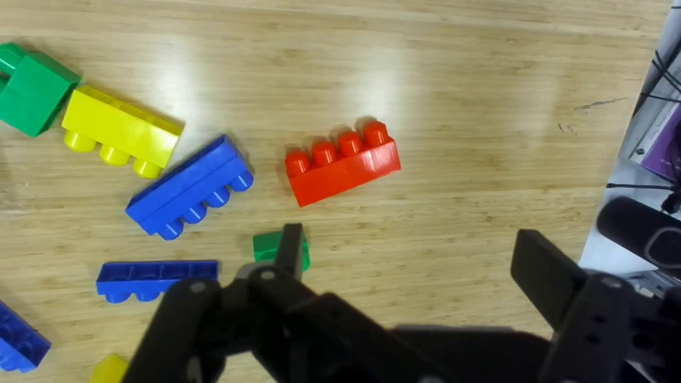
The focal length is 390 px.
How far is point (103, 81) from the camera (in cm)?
37.6
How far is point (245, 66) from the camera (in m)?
0.402
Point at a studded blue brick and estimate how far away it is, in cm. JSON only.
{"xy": [168, 205], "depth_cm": 40.7}
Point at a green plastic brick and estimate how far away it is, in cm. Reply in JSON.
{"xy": [39, 83], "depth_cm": 33.6}
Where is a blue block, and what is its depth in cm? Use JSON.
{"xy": [140, 278], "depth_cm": 43.8}
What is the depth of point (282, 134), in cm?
44.1
